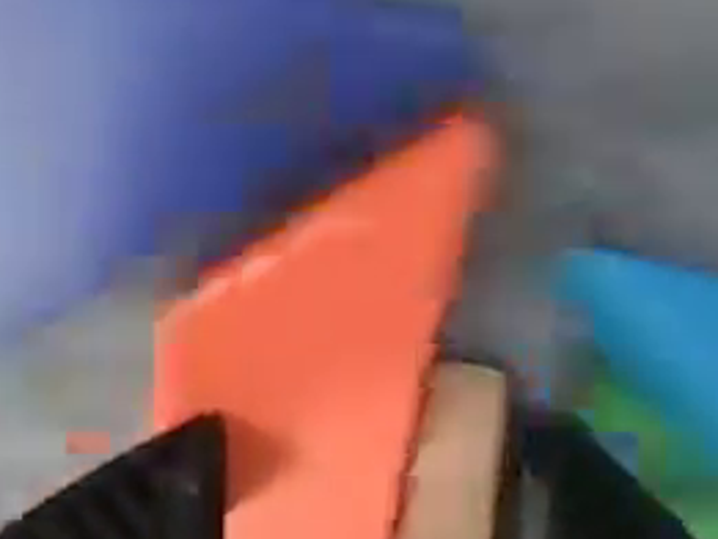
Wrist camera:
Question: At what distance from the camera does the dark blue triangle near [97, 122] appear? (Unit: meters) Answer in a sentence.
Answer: The camera is separated from the dark blue triangle near [97, 122] by 0.101 meters.

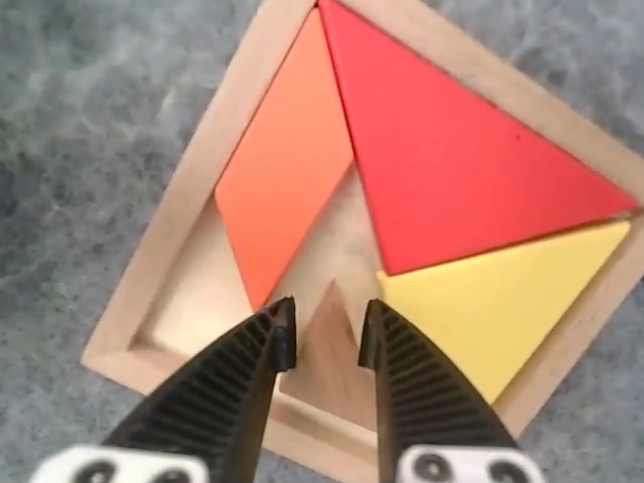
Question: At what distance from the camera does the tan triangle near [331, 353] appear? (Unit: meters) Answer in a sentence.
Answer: The camera is separated from the tan triangle near [331, 353] by 0.130 meters.

